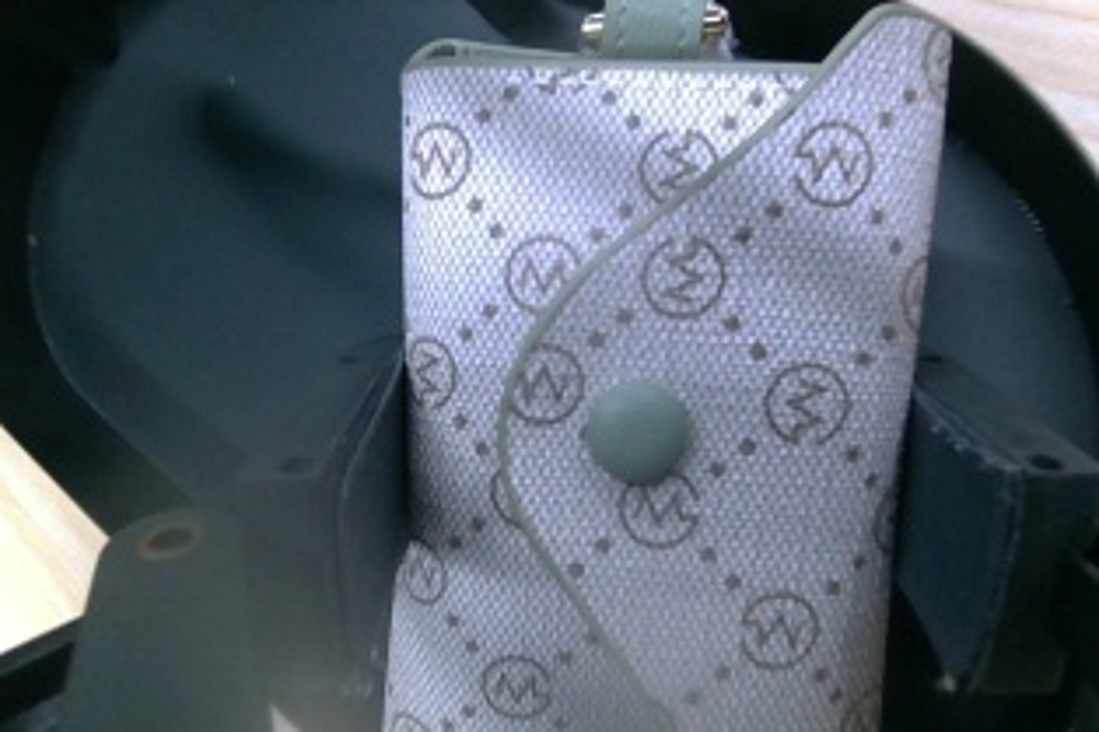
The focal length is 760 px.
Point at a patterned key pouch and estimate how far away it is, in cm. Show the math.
Pixel: (670, 211)
Edges: (410, 373), (906, 387)
Apparent size = √((906 − 410)² + (387 − 373)²) = 496 px
Real size ≈ 5.3 cm
Depth = focal length × real size / apparent size = 760 × 5.3 / 496 = 8.1 cm
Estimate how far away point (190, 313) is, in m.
0.200
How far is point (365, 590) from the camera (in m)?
0.076
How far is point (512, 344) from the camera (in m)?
0.081
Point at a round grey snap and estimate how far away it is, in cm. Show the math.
Pixel: (638, 411)
Edges: (586, 430), (687, 430)
Apparent size = 687 − 586 = 101 px
Real size ≈ 1.0 cm
Depth = focal length × real size / apparent size = 760 × 1.0 / 101 = 7.5 cm
